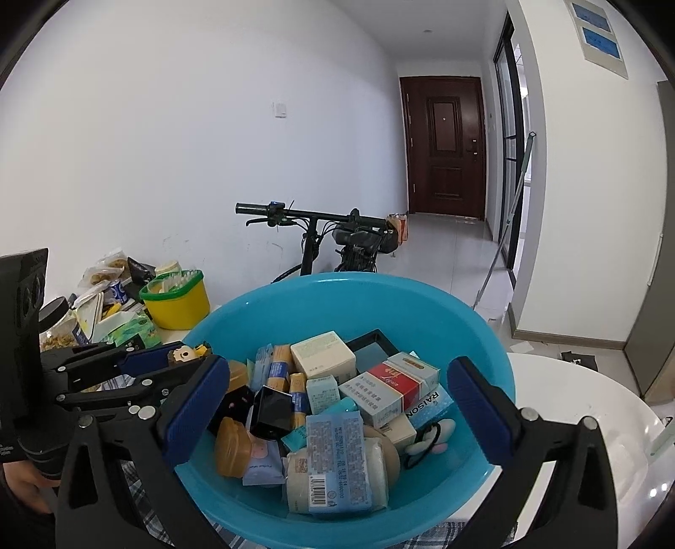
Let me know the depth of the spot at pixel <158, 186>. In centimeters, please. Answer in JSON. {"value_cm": 64.3}
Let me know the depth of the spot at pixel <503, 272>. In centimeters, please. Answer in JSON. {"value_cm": 203.8}
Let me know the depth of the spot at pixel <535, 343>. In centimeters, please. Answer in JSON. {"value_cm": 122.1}
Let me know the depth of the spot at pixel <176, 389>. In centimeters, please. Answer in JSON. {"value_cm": 7.6}
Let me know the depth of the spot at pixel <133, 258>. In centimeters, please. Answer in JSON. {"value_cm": 60.8}
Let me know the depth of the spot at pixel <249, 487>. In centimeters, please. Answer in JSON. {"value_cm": 16.1}
